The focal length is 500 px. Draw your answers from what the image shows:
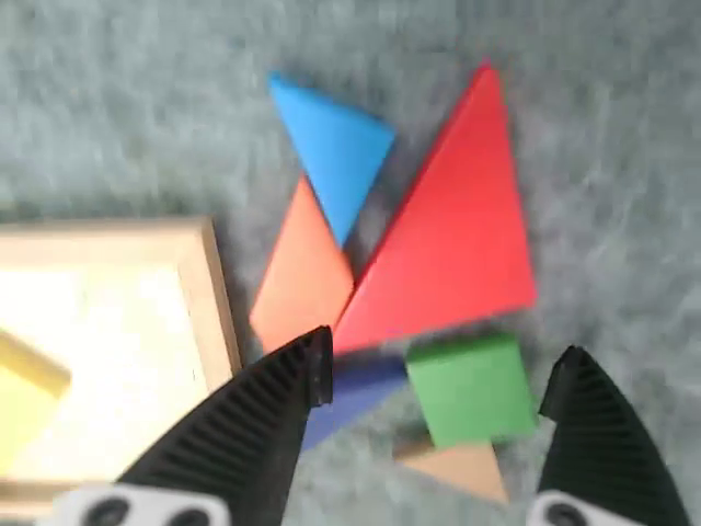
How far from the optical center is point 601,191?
0.140 metres

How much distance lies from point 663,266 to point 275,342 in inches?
4.77

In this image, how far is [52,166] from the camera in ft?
0.461

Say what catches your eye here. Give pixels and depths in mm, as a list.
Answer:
- blue triangle (334,148): 127 mm
- large red triangle (449,235): 137 mm
- green square (473,388): 162 mm
- tan triangle (460,466): 179 mm

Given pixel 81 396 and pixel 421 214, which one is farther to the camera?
pixel 81 396

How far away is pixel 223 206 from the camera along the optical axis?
0.472 feet

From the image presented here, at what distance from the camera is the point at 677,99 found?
0.126 metres

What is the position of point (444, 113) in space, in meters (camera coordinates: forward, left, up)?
(0.129, -0.026, 0.037)

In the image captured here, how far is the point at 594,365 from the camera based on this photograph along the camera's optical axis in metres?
0.109

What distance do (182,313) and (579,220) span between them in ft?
0.405

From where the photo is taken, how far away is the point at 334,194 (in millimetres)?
134

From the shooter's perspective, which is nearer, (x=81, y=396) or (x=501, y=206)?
(x=501, y=206)

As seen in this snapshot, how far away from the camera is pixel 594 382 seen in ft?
0.346

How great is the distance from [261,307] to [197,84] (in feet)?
0.218

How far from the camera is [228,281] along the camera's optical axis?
0.513 ft

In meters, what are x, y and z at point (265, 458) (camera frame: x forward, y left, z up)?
(0.087, 0.014, -0.035)

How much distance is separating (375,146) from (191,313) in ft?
0.246

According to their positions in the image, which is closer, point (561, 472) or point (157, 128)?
point (561, 472)
